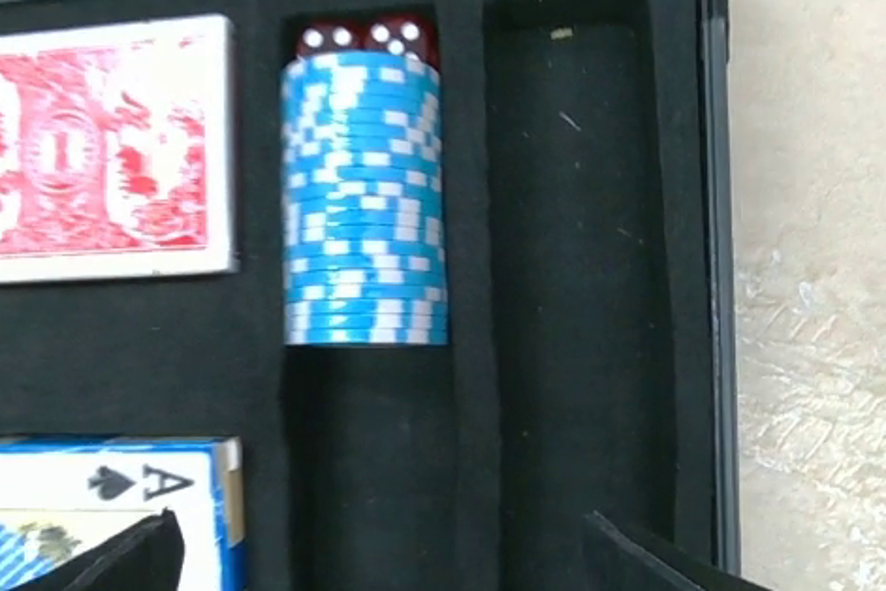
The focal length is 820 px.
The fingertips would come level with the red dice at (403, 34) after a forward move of 11.6 cm.
